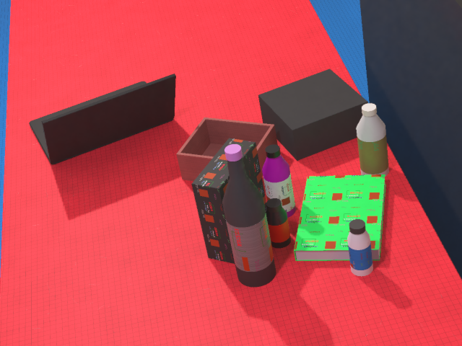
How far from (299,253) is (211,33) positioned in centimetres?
102.4

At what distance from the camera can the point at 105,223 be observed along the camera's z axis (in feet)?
7.14

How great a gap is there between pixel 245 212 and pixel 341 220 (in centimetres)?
27.1

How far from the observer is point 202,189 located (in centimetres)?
191.3

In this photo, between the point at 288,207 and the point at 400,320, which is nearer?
the point at 400,320

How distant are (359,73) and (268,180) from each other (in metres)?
2.25

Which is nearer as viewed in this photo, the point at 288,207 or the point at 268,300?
the point at 268,300

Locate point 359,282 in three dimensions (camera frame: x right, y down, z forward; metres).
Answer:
(0.243, 0.207, 1.901)

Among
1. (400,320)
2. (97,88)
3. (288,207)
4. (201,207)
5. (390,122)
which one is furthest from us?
(390,122)

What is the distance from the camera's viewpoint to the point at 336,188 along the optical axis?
210.1cm

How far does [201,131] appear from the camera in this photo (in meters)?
2.31

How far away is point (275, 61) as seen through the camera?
2627 millimetres

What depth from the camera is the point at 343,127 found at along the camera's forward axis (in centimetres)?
225.6

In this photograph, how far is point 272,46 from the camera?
269.5cm

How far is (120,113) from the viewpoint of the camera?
7.633 ft

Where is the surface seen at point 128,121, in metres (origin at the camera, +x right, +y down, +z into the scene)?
(-0.244, -0.122, 2.377)

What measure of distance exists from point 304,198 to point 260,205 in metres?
0.27
